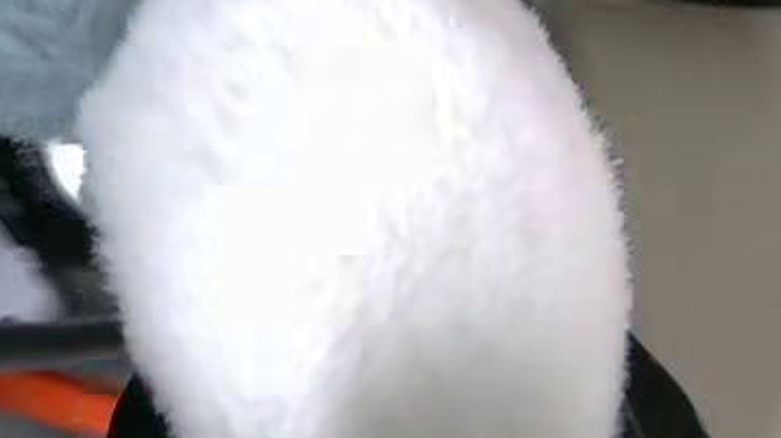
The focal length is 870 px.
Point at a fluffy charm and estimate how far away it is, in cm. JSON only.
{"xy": [352, 188], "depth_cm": 5.9}
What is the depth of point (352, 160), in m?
0.058
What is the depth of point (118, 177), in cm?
6.4
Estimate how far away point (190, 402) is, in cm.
6.1
